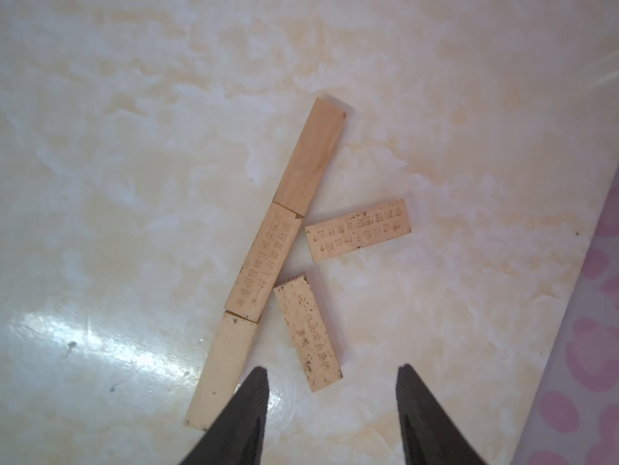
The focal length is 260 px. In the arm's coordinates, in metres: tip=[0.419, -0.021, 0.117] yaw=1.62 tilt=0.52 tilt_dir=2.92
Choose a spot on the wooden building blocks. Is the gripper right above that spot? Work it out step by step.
Wooden building blocks: pixel (266, 262)
Spot straight below the gripper: (310, 314)
Offset right in the picture ≈ -0.030 m
Offset up in the picture ≈ 0.035 m
Picture right, in the arm's axes = (cos(yaw), sin(yaw)) = (cos(1.62), sin(1.62)) = (-0.049, 0.999)
Picture up, in the arm's axes = (-sin(yaw), cos(yaw)) = (-0.999, -0.049)
Move = offset right × picture right + offset up × picture up = -0.030 × (-0.049, 0.999) + 0.035 × (-0.999, -0.049) = (-0.033, -0.032) m
Goal = tip + move = (0.419, -0.021) + (-0.033, -0.032) = (0.386, -0.053) m
Distance to move = √((-0.033)² + (-0.032)²) = 0.046 m
Lined up (within 0.02 m)? 0.046 ≥ 0.02, so no
